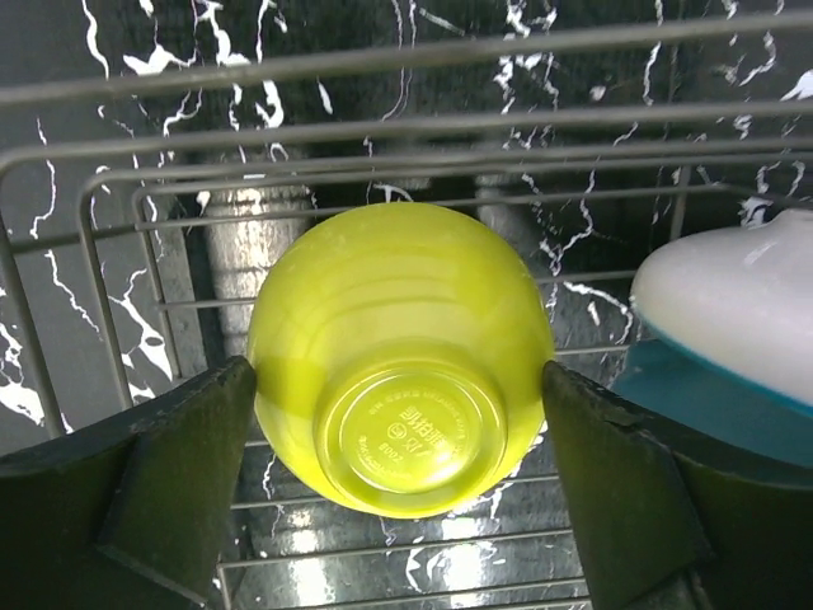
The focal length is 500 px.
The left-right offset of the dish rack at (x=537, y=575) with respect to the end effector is 7.1 cm right.
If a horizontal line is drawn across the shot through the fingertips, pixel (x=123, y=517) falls below it.
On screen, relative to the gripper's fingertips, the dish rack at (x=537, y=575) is lower.
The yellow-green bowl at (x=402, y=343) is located 3.0 cm from the end effector's fingertips.
